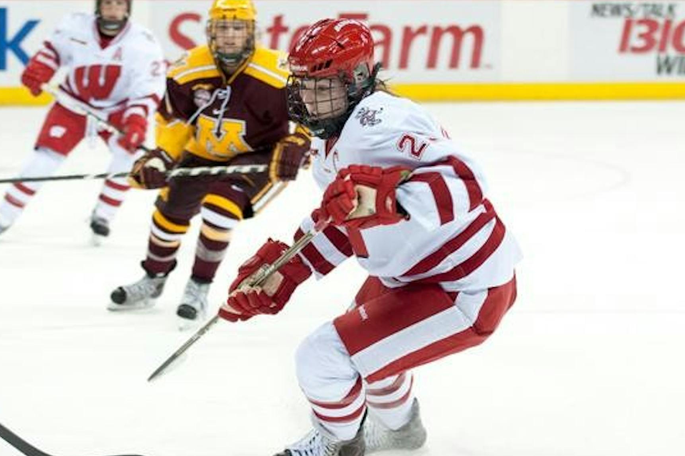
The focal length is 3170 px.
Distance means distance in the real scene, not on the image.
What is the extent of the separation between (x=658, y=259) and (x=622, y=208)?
217 cm

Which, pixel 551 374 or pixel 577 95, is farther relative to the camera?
pixel 577 95

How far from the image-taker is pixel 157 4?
64.6ft

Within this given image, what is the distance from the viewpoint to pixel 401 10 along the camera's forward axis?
20.3 metres

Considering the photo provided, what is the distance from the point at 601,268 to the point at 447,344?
15.8ft

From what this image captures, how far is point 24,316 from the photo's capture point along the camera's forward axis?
9.14 metres

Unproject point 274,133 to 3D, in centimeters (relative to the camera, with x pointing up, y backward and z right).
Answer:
(27, -906, -19)

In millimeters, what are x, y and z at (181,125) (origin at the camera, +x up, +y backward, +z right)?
(295, -9105, -462)

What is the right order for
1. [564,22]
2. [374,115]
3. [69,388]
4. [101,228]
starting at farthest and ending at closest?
[564,22] > [101,228] > [69,388] > [374,115]

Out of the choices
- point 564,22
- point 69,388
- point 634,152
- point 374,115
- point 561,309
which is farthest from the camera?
point 564,22

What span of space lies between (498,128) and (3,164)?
163 inches

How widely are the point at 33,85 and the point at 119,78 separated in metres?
0.37

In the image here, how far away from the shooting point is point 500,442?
21.6 feet

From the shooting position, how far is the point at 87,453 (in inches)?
250

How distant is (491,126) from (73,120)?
6.71 m

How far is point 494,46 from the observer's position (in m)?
20.6

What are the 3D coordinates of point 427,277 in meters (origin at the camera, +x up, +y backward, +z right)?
(-0.09, -5.79, 0.16)

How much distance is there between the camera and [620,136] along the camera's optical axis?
1760 centimetres

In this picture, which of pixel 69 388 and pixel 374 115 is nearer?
pixel 374 115

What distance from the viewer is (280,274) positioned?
19.7ft

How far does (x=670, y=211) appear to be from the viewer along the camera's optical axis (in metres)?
12.9

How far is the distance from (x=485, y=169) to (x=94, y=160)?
2.10 m

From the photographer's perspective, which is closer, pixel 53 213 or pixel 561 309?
pixel 561 309
